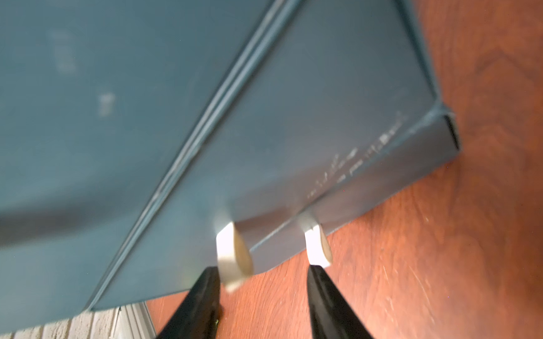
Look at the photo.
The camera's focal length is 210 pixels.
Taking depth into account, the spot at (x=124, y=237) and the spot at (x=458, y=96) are 7.5 in apart.
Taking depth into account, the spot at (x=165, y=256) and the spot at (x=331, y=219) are 4.0 in apart.
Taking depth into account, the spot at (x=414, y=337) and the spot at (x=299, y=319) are 3.6 in apart.
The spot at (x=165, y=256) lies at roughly 4.0 in from the camera.
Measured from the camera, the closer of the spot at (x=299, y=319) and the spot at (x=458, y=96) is the spot at (x=458, y=96).
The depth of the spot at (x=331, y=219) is 5.7 in.
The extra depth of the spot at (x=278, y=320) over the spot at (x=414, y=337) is 3.0 in.
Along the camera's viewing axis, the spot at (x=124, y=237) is 3.1 in out.
